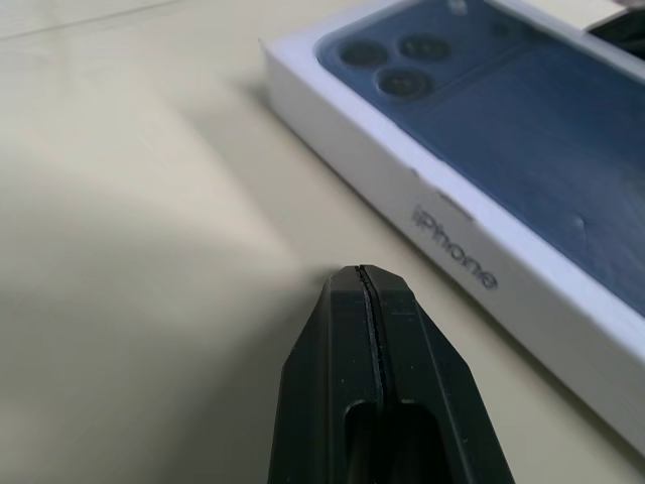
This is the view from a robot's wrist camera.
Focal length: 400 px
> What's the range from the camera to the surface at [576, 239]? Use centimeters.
around 8.3 cm
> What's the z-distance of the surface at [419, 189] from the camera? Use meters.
around 0.092 m
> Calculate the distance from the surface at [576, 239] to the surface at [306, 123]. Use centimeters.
around 7.5 cm
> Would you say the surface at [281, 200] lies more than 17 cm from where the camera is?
no
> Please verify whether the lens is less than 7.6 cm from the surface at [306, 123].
no
